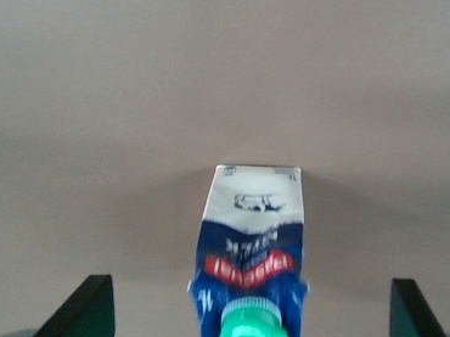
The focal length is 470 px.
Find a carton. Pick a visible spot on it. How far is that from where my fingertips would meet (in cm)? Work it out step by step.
Where the fingertips would meet: pixel (256, 290), depth: about 16.4 cm
Carton: pixel (248, 312), depth: about 23.5 cm
Forward = object depth - fingertip depth = 23.5 - 16.4 = 7.1 cm
Right of the fingertips: about -0.9 cm
Down from the fingertips: about 3.7 cm
Straight-line distance = sqrt(forward^2 + right^2 + down^2) = sqrt(7.1^2 + (-0.9)^2 + 3.7^2) = 8.1 cm
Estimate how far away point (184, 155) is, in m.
0.415
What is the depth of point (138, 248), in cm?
43.4
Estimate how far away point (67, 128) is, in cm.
40.7
